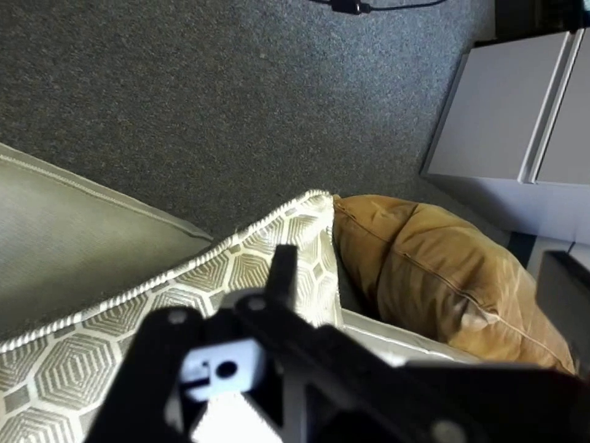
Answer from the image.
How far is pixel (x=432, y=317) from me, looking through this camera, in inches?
~38.2 inches
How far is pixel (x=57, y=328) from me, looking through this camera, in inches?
~12.1 inches
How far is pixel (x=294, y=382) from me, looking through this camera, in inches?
~3.8 inches
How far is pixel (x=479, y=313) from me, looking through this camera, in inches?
~35.4 inches
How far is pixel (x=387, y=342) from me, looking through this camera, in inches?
~26.8 inches
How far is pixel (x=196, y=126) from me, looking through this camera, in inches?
~37.2 inches
